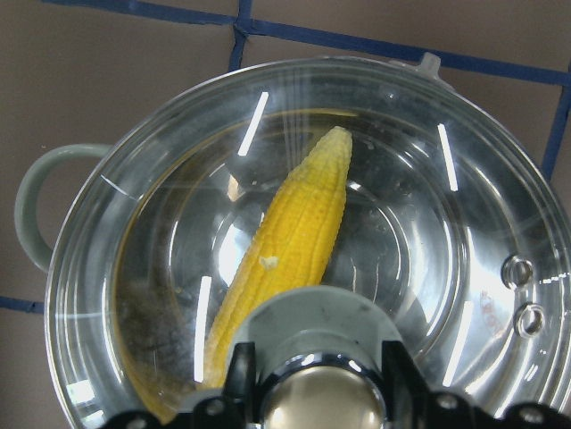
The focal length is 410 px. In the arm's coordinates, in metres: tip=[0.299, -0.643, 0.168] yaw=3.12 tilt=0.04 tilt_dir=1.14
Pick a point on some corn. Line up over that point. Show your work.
Corn: at (286, 258)
Going straight down, the gripper lands at: (318, 366)
Offset right in the picture ≈ -0.014 m
Offset up in the picture ≈ 0.026 m
Picture right, in the arm's axes = (cos(yaw), sin(yaw)) = (cos(3.12), sin(3.12)) = (-1.000, 0.022)
Picture up, in the arm's axes = (-sin(yaw), cos(yaw)) = (-0.022, -1.000)
Move = offset right × picture right + offset up × picture up = -0.014 × (-1.000, 0.022) + 0.026 × (-0.022, -1.000) = (0.013, -0.026) m
New position = tip + move = (0.299, -0.643) + (0.013, -0.026) = (0.312, -0.669) m
Distance to move = √(0.013² + (-0.026)²) = 0.029 m
Lined up before the move (within 0.02 m)? 0.029 ≥ 0.02, so no
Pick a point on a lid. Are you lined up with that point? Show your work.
Lid: at (445, 232)
Going straight down, the gripper lands at: (318, 366)
Offset right in the picture ≈ 0.083 m
Offset up in the picture ≈ 0.034 m
Picture right, in the arm's axes = (cos(yaw), sin(yaw)) = (cos(3.12), sin(3.12)) = (-1.000, 0.022)
Picture up, in the arm's axes = (-sin(yaw), cos(yaw)) = (-0.022, -1.000)
Move = offset right × picture right + offset up × picture up = 0.083 × (-1.000, 0.022) + 0.034 × (-0.022, -1.000) = (-0.084, -0.032) m
New position = tip + move = (0.299, -0.643) + (-0.084, -0.032) = (0.215, -0.675) m
Distance to move = √((-0.084)² + (-0.032)²) = 0.090 m
Lined up (within 0.02 m)? 0.090 ≥ 0.02, so no
